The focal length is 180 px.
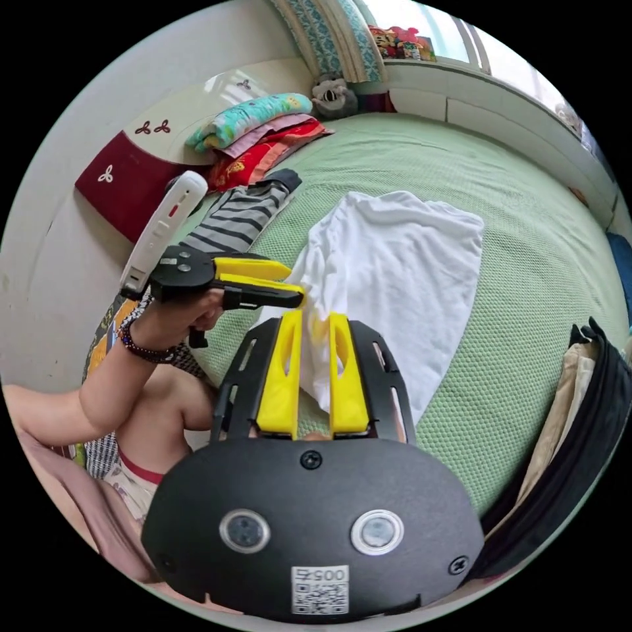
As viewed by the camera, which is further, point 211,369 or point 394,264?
point 211,369

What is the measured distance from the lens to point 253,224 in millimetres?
358

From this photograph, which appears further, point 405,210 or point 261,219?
point 261,219

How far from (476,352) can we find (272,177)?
55.4 centimetres

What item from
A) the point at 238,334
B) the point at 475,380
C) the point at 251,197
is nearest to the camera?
the point at 475,380

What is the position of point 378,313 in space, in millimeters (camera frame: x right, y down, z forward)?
(89, -11, 260)

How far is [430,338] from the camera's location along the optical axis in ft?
0.746

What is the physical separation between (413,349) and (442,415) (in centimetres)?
9.9

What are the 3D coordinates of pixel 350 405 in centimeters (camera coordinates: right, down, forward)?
(1.3, 3.3, 6.7)

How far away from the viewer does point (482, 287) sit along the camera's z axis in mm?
225

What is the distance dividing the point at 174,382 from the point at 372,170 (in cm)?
72.1

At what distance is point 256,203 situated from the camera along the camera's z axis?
0.388 metres

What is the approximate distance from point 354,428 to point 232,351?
32.8cm

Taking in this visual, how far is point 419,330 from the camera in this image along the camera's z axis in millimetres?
236

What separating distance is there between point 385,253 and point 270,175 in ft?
1.220

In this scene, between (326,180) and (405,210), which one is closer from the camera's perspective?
(405,210)

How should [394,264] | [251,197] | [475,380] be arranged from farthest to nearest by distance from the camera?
[251,197] → [394,264] → [475,380]

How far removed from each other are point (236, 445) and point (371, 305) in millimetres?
252

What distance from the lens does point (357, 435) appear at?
60 mm

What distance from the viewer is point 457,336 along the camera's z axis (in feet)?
0.709

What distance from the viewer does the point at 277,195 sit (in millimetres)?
367

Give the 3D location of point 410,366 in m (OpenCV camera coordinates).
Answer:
(0.123, 0.061, 0.223)

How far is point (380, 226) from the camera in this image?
0.315 meters
